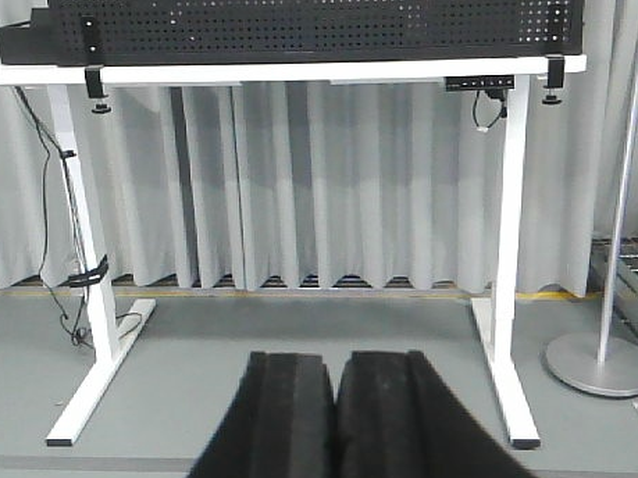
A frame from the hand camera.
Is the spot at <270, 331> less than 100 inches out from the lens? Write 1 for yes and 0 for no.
1
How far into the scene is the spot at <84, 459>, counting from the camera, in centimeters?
156 centimeters
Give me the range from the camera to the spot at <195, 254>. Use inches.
89 inches
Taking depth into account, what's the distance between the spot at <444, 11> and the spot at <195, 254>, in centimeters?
128 centimeters
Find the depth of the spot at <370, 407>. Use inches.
4 inches
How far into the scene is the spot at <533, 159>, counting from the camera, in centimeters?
202 centimeters
